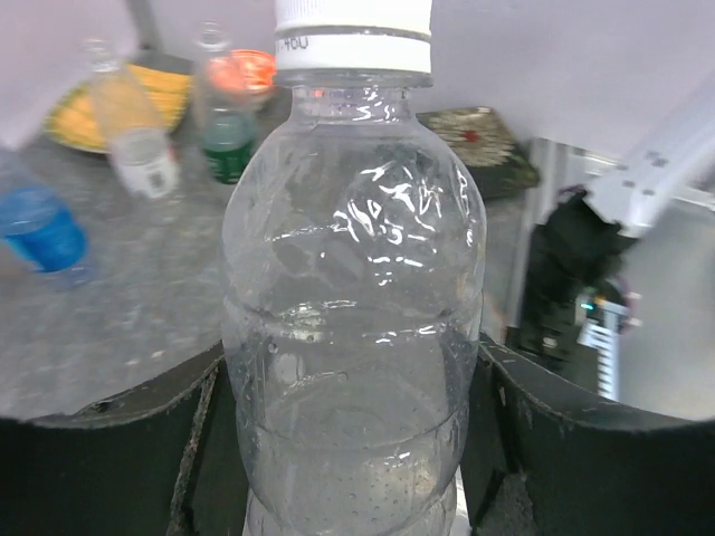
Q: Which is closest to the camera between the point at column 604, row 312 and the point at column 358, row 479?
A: point at column 358, row 479
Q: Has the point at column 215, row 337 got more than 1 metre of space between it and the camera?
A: no
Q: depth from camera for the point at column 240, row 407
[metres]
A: 0.092
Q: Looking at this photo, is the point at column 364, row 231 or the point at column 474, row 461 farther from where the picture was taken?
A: point at column 474, row 461
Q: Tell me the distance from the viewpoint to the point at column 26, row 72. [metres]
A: 0.623
